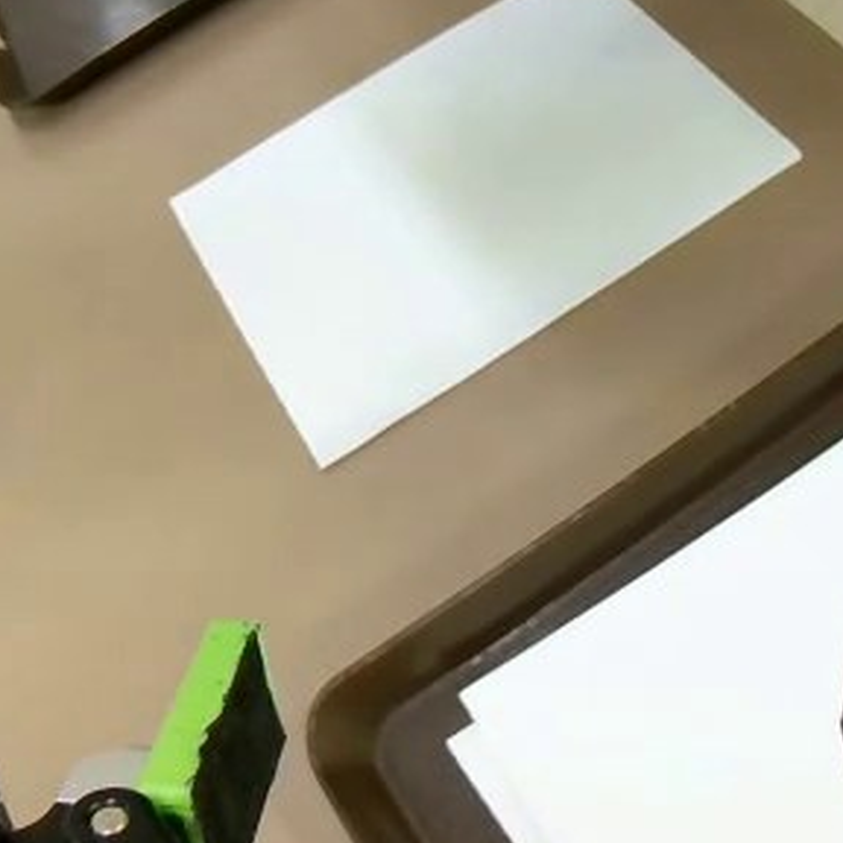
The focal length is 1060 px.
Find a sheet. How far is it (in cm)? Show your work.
Location: (396, 238)
Edges: (244, 335), (689, 52)
Apparent span = sqrt((689 - 244)**2 + (335 - 52)**2) = 527 px
Real span ~ 29.5 cm
Depth = focal length * real span / apparent span = 1060 * 29.5 / 527 = 59.3 cm
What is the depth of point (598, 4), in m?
0.624
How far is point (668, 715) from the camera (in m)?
0.415
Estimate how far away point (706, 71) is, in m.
0.585
